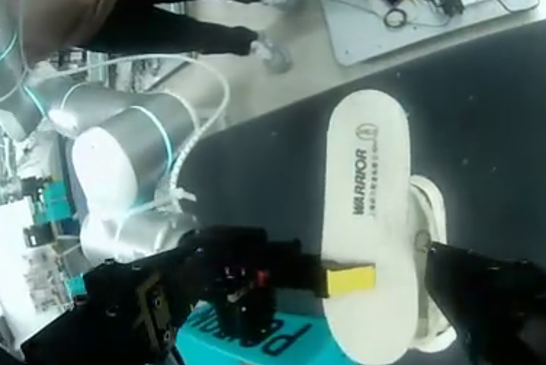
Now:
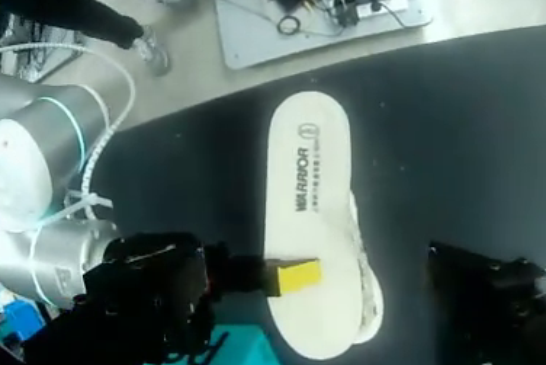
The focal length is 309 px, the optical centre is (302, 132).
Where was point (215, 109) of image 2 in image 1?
[307, 107]
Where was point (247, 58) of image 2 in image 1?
[358, 54]
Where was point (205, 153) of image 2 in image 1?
[298, 150]
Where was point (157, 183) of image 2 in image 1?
[255, 179]
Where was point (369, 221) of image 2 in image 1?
[454, 225]
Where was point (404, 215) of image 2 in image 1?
[491, 220]
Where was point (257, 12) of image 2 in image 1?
[362, 7]
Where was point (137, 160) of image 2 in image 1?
[237, 157]
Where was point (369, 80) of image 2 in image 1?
[456, 71]
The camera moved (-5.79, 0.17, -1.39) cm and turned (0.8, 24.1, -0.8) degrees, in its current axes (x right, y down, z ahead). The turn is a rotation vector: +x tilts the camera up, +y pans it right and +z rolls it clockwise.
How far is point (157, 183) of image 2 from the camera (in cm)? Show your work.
Same point in image 1: (255, 179)
Lens distortion: too large to triangulate
Depth ≈ 49.2 cm
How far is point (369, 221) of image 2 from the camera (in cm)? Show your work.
Same point in image 1: (454, 225)
Lens distortion: too large to triangulate
Depth ≈ 40.6 cm
